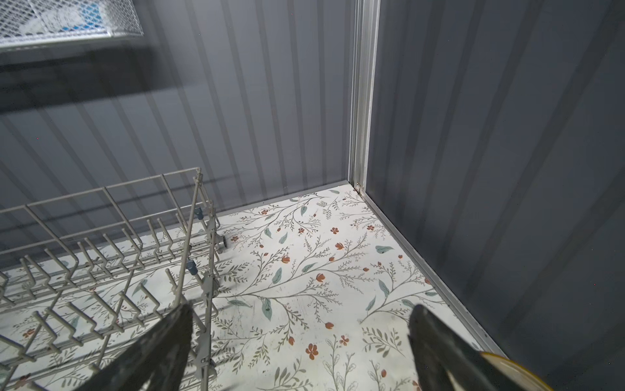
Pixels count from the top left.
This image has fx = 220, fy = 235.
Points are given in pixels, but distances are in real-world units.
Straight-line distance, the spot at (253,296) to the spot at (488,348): 345 mm.
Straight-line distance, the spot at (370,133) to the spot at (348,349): 411 mm.
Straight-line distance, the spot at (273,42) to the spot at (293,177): 278 mm.
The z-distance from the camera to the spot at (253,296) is 360 mm.
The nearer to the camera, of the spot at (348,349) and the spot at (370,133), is the spot at (348,349).
